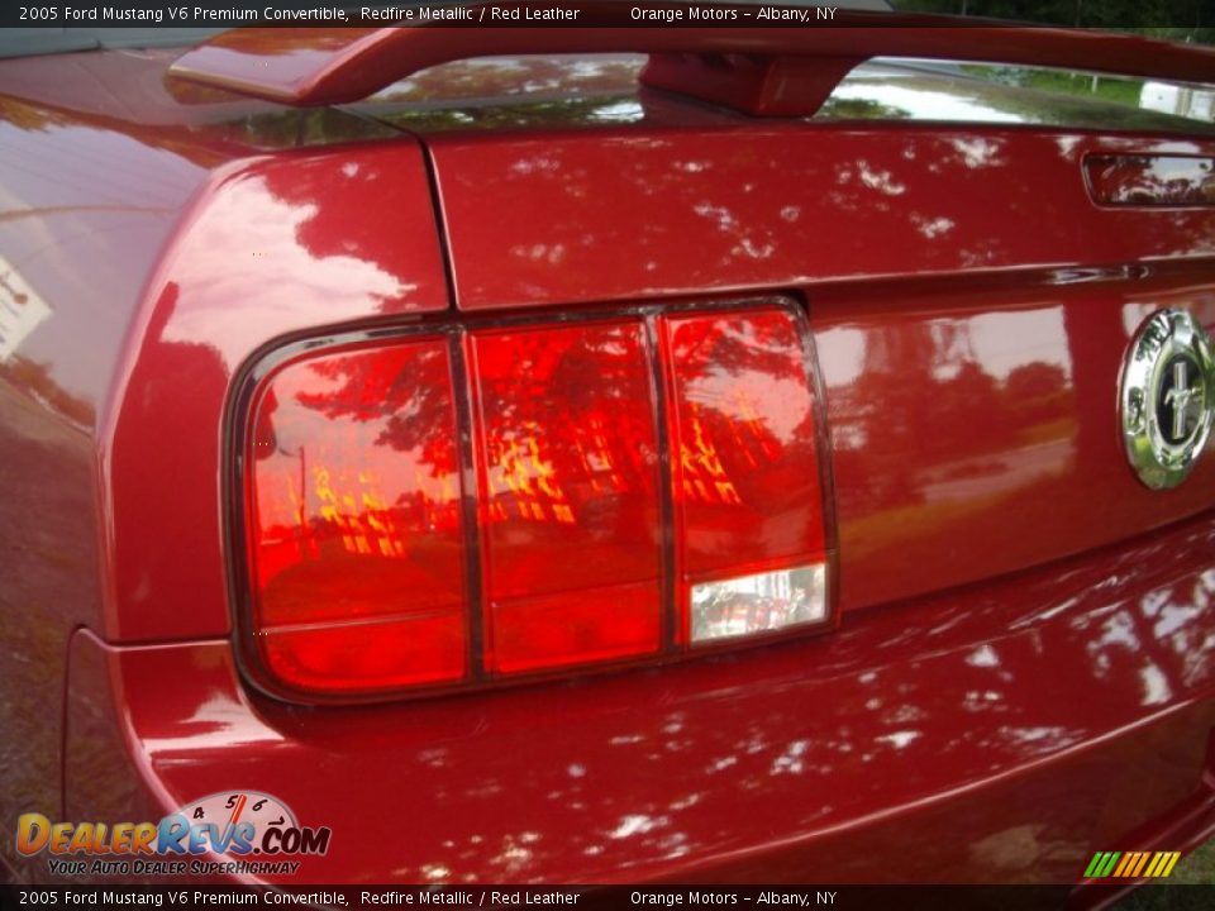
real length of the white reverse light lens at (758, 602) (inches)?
3.5 inches
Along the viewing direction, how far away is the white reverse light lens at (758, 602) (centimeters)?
135.6 centimeters
